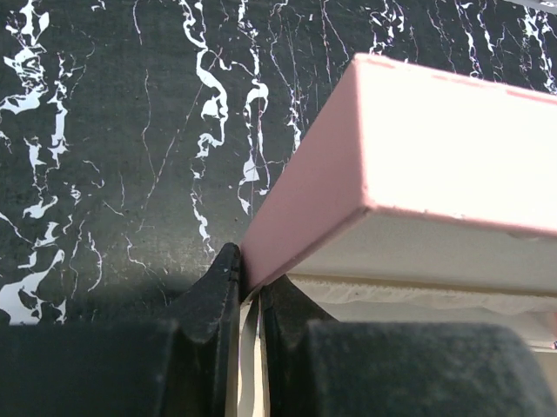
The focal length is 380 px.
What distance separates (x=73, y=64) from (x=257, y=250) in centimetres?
25.1

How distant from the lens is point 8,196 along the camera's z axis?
0.779 ft

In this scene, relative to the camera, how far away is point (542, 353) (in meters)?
0.267

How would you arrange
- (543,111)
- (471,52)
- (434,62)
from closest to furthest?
(543,111), (434,62), (471,52)

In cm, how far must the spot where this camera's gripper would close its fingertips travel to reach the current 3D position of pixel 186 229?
14.5

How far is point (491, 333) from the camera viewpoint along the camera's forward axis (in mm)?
34

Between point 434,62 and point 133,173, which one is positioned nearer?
point 133,173

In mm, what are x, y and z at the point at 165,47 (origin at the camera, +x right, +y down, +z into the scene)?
(-93, -134, 306)

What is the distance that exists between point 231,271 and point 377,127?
0.237 feet

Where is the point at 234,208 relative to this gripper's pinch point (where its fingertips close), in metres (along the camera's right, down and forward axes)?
(-0.024, -0.019, 0.152)

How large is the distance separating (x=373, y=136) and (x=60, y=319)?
25.3cm

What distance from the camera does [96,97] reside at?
0.275 m

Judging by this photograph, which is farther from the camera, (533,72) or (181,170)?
(533,72)

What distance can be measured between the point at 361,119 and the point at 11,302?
0.851ft

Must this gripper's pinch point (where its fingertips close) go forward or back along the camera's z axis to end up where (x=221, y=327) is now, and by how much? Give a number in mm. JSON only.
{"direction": "back", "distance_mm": 77}

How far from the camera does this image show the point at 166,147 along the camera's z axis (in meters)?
0.289

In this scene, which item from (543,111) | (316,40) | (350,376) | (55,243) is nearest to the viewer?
(350,376)

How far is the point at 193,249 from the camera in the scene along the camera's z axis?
0.281 metres

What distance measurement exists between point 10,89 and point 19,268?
0.126 meters

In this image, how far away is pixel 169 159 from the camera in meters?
0.287

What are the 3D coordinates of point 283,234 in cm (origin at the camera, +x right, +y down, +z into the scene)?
(0.1, 0.6, 8.7)

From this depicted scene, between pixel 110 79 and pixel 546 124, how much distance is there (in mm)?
292

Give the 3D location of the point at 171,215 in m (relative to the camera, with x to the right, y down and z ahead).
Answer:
(-0.080, 0.005, 0.279)

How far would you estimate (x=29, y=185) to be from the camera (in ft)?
0.800

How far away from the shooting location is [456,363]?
0.105 ft

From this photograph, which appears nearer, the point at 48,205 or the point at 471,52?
the point at 48,205

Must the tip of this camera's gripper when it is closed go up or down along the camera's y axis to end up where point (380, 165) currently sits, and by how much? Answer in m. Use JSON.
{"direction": "up", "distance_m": 0.025}
